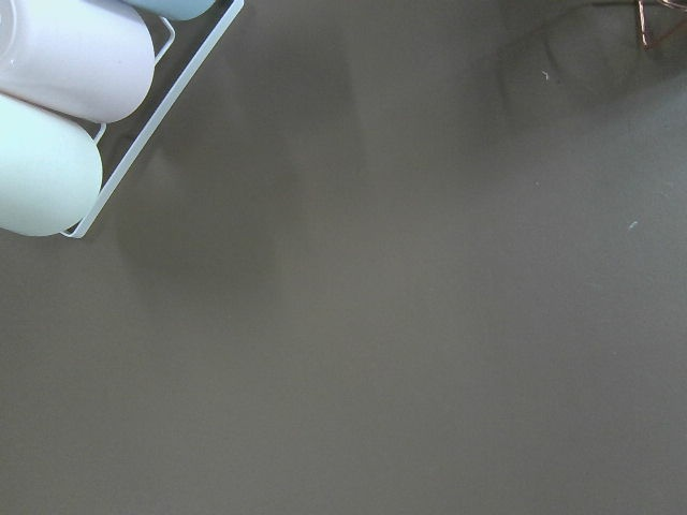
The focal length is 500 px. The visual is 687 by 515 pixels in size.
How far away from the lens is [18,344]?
0.37 metres

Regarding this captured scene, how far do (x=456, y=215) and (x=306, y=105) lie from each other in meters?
0.14

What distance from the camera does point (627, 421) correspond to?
0.38 metres

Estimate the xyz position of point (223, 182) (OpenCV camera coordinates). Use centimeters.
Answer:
(-9.2, -6.0, 38.4)

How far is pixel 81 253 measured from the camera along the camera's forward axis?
37.8 cm

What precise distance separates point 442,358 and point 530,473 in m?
0.11

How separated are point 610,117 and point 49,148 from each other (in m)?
0.40

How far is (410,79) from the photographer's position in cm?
39.3

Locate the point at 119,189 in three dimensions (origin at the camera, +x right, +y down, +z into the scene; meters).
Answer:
(-0.171, -0.054, 0.382)

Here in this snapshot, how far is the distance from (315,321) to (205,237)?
105 mm

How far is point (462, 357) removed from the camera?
0.38 meters

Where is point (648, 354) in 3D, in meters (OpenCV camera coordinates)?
(0.236, 0.073, 0.386)

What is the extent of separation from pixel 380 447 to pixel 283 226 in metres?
0.18

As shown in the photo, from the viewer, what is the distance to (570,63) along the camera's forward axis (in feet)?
1.31

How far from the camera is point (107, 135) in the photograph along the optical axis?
379 millimetres

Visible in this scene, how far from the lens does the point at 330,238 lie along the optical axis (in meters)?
0.38

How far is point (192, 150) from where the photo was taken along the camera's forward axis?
1.264ft

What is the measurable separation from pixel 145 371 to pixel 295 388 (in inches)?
4.46
